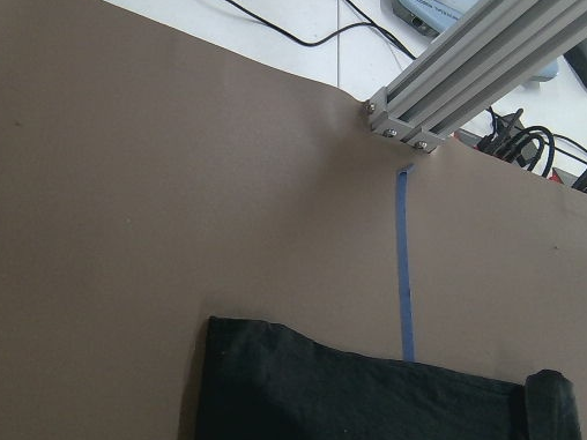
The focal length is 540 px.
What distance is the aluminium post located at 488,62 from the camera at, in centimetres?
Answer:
36.9
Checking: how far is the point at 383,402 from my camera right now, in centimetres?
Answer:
35.0
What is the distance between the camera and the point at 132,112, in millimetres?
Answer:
346
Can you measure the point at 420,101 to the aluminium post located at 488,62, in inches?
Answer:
2.4
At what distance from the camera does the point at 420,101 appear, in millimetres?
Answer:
415
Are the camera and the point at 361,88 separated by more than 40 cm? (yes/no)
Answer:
Yes
